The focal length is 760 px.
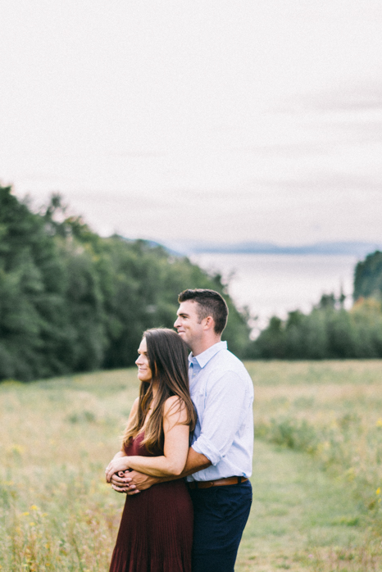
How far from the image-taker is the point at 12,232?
63.0m

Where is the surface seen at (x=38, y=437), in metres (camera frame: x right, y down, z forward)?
(-3.33, 3.31, 16.45)

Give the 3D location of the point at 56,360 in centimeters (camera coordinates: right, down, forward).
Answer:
(-1143, 636, 6365)

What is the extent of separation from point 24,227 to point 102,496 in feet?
181

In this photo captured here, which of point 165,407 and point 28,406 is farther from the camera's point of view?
point 28,406

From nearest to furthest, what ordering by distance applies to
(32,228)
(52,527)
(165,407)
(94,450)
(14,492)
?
(165,407) → (52,527) → (14,492) → (94,450) → (32,228)

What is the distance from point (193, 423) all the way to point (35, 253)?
6200 centimetres

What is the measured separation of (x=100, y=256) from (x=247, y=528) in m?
70.5

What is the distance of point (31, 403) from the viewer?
85.7 ft

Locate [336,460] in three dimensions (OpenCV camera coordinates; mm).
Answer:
(2467, 2977, 13038)

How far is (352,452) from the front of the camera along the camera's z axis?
12669 mm

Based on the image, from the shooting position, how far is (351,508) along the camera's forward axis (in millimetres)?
9991

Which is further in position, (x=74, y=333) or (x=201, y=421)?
(x=74, y=333)

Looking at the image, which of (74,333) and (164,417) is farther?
(74,333)

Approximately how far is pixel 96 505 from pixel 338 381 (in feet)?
116

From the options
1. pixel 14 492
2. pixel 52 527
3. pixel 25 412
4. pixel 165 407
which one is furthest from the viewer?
pixel 25 412

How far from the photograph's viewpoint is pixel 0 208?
6222 centimetres

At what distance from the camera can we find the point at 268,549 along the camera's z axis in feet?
27.7

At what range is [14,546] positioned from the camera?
22.2 ft

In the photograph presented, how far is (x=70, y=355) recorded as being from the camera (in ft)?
219

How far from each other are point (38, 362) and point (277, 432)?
148 feet

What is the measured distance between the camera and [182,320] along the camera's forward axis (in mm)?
4321

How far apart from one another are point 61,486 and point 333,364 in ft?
183
